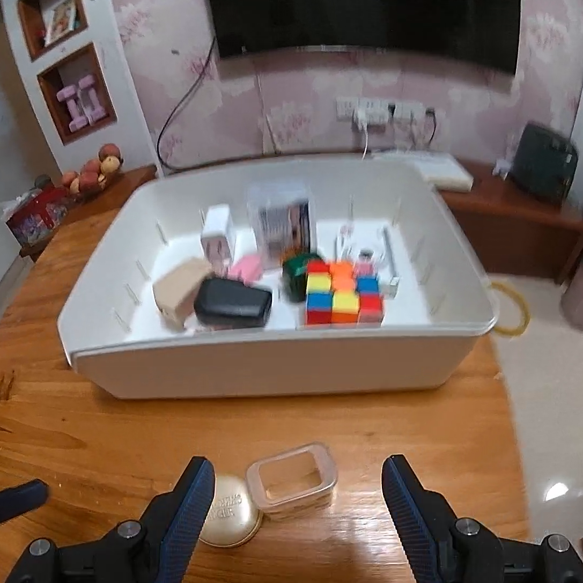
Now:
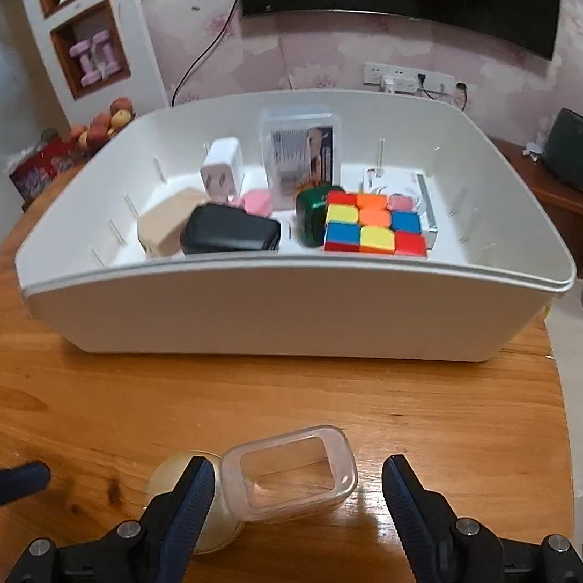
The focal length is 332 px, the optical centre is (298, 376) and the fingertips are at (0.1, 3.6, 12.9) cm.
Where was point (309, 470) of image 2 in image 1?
[304, 477]
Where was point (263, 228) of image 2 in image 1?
[258, 297]
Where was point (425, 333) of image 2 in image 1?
[385, 373]
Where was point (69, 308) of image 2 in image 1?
[110, 367]
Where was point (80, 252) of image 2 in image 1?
[106, 314]
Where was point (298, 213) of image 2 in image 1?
[284, 274]
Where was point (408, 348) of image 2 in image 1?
[376, 384]
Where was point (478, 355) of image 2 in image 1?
[432, 384]
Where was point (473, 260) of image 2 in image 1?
[428, 305]
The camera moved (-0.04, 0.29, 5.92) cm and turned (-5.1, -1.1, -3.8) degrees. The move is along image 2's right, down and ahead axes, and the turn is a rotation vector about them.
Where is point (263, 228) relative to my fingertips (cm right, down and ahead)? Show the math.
In image 1: (258, 297)
Lens distortion: too large to triangulate
Estimated depth ≈ 17.9 cm
Right of the camera ≈ -2.1 cm
Down from the camera ≈ -8.6 cm
From the fingertips = (right, down, depth) - fingertips = (-2.1, -8.6, 17.9) - (0.1, 3.6, 12.9) = (-2.2, -12.2, 5.0) cm
Is that point where the fingertips would close? no
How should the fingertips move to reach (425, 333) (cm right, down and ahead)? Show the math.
In image 1: (385, 373)
Lens distortion: too large to triangulate
Estimated depth ≈ 15.4 cm
Right of the camera ≈ 6.2 cm
Down from the camera ≈ -2.1 cm
From the fingertips = (right, down, depth) - fingertips = (6.2, -2.1, 15.4) - (0.1, 3.6, 12.9) = (6.1, -5.7, 2.5) cm
Is that point where the fingertips would close? no
